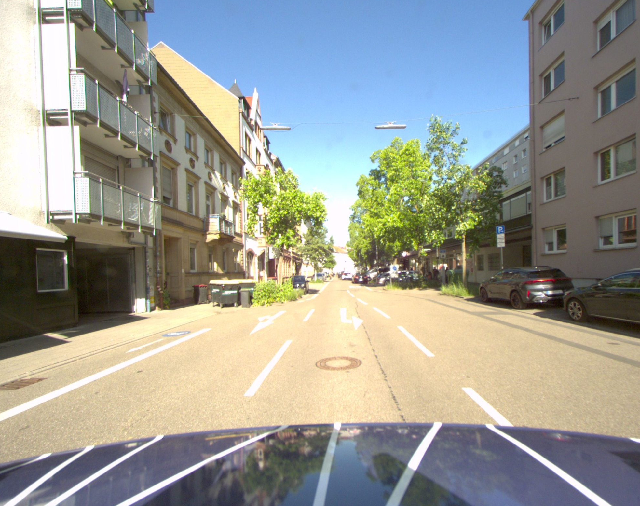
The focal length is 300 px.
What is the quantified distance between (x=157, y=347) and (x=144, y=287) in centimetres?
619

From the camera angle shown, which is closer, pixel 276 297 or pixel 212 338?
pixel 212 338

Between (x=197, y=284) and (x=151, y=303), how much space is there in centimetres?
403

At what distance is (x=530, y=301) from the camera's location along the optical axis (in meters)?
9.96

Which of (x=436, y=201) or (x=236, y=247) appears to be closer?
(x=436, y=201)

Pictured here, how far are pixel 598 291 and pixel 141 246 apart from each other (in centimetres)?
1558

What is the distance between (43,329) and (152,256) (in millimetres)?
5306

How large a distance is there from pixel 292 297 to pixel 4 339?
37.5 feet

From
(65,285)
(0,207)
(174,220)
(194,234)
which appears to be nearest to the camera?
(0,207)

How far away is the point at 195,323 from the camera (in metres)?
11.3

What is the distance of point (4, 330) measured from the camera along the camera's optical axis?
755cm

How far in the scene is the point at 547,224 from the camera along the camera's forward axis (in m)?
15.0

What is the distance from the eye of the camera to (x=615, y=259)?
11.1m

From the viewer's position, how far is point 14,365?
6.28 meters

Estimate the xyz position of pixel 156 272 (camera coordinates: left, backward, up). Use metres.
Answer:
(7.14, -13.46, -0.88)

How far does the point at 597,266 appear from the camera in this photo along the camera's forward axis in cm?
1189

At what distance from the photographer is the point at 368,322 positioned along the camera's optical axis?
942 cm

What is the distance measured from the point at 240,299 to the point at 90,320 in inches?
235

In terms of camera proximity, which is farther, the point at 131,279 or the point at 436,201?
the point at 436,201

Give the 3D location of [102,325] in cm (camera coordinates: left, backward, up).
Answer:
(735, -1041, -251)

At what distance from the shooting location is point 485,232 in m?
17.3

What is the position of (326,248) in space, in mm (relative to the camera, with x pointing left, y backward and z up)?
(-1019, -39664, 540)

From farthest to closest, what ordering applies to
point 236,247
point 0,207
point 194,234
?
1. point 236,247
2. point 194,234
3. point 0,207
